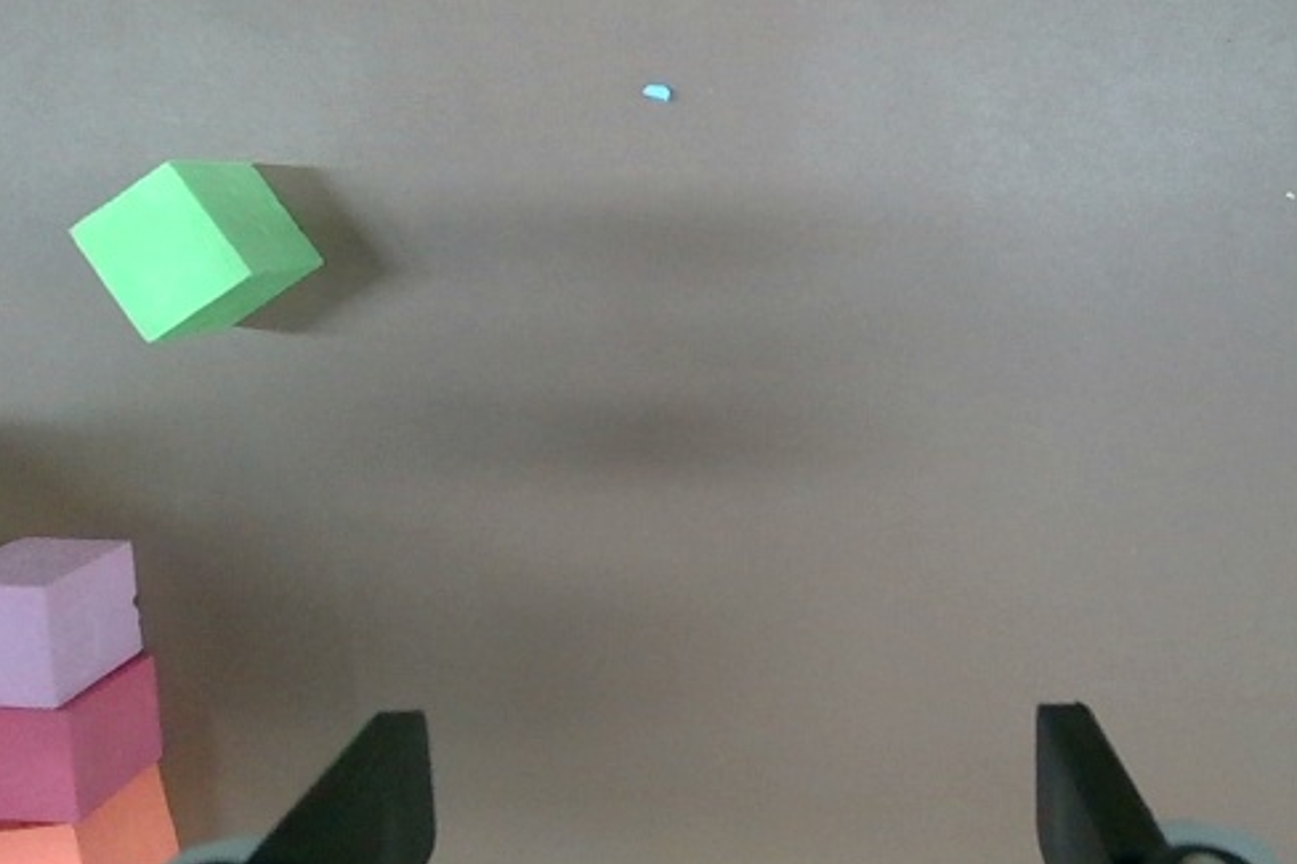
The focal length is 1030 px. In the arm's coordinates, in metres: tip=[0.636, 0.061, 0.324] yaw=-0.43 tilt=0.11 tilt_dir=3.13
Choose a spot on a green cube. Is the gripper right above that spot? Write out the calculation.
Green cube: at (198, 245)
Spot straight below the gripper: (843, 359)
Gap right in the picture ≈ -0.271 m
Gap up in the picture ≈ 0.059 m
Picture right, in the arm's axes = (cos(yaw), sin(yaw)) = (cos(-0.43), sin(-0.43)) = (0.909, -0.417)
Picture up, in the arm's axes = (-sin(yaw), cos(yaw)) = (0.417, 0.909)
Move = gap right · picture right + gap up · picture up = -0.271 · (0.909, -0.417) + 0.059 · (0.417, 0.909) = (-0.222, 0.167) m
New position = tip + move = (0.636, 0.061) + (-0.222, 0.167) = (0.414, 0.228) m
Length of the move = √((-0.222)² + 0.167²) = 0.278 m
Lined up (within 0.02 m)? 0.278 ≥ 0.02, so no
